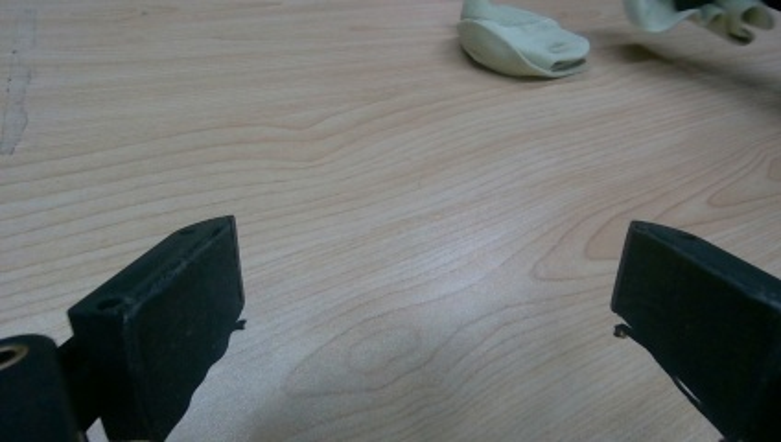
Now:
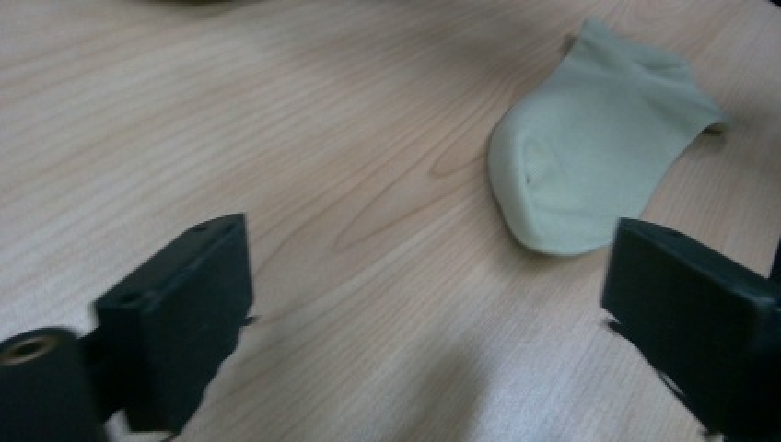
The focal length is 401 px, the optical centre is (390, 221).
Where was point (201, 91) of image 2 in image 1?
[540, 128]
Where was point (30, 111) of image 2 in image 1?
[453, 124]
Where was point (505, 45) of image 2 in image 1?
[759, 130]
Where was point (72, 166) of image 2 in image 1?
[481, 154]
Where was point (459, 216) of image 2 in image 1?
[739, 233]
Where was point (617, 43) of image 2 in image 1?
out of view
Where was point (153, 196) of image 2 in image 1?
[527, 177]
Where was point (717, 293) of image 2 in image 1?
on the gripper
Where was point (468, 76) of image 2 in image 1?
[729, 146]
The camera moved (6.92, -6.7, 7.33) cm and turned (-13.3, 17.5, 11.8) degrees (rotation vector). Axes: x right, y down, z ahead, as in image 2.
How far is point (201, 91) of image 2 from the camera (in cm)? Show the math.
Match in image 1: (540, 128)
Lens distortion: small
With the camera's turn undone = (540, 128) rotated by (13.3, -17.5, -11.8) degrees = (386, 13)
Shift in x = 386 - 201 = 185 px
Pixels from centre = 386 - 390 = -4 px
Depth = (focal length × move right - pixels from centre × move ahead) / shift = (401 × 6.92 - (-4) × 7.33) / 185 = (2774.92 - (-29.32)) / 185 = 2804.24 / 185 = 15.2 cm
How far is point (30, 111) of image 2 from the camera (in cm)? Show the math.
Match in image 1: (453, 124)
Lens distortion: small
With the camera's turn undone = (453, 124) rotated by (13.3, -17.5, -11.8) degrees = (296, 17)
Shift in x = 296 - 30 = 266 px
Pixels from centre = 296 - 390 = -94 px
Depth = (focal length × move right - pixels from centre × move ahead) / shift = (401 × 6.92 - (-94) × 7.33) / 266 = (2774.92 - (-689.02)) / 266 = 3463.94 / 266 = 13.0 cm
